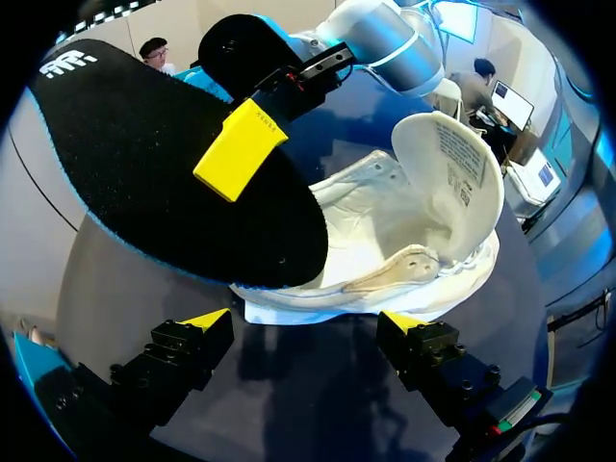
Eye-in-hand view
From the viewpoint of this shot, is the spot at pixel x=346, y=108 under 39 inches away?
yes

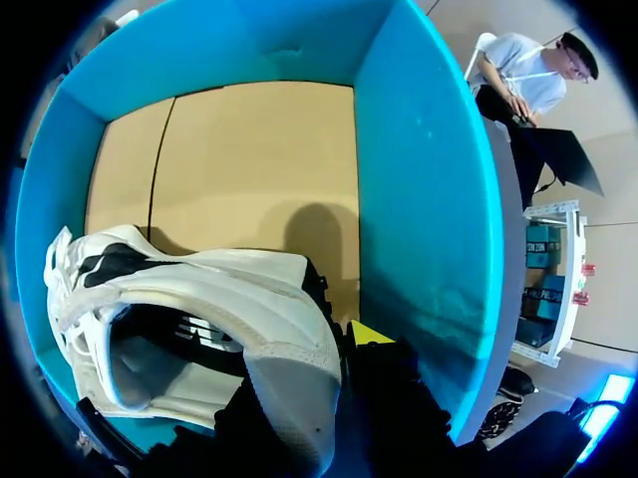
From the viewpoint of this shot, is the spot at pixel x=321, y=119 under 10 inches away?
yes

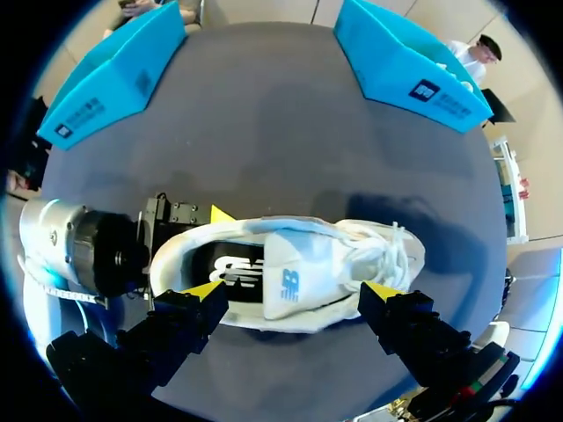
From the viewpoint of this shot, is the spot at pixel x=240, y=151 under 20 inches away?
yes

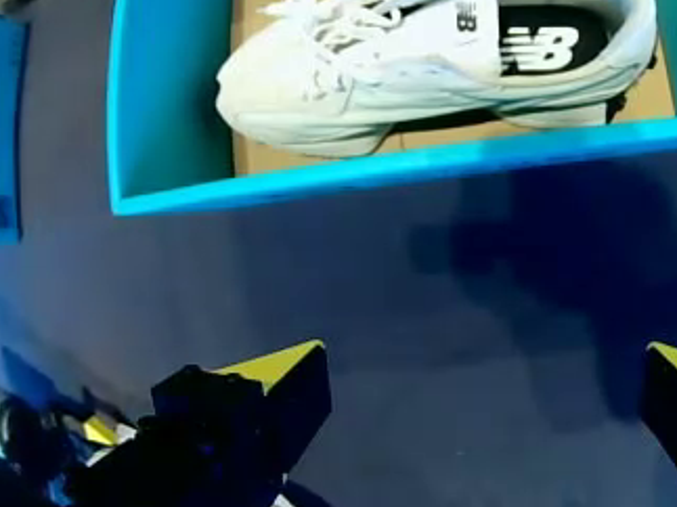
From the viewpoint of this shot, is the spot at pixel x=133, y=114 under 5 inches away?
no

